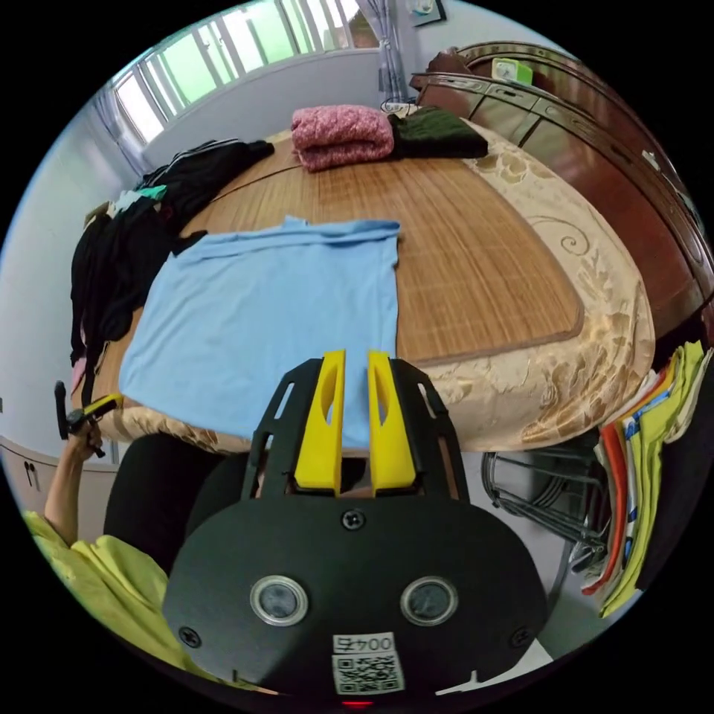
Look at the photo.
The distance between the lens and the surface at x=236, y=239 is 401 mm.
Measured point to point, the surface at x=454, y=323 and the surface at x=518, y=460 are 596 mm apart.
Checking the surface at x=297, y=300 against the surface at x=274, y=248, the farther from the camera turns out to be the surface at x=274, y=248.
